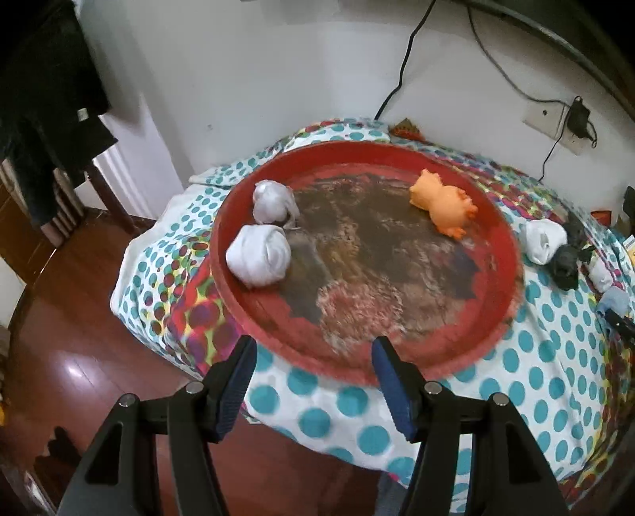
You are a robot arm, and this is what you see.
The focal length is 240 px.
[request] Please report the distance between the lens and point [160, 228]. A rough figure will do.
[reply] 51 cm
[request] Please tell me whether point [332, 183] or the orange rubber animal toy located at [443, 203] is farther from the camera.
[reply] point [332, 183]
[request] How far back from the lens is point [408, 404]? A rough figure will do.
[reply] 7 cm
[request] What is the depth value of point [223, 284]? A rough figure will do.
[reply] 19 cm
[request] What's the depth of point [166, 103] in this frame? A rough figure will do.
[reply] 50 cm
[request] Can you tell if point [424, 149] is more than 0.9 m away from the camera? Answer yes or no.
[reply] no
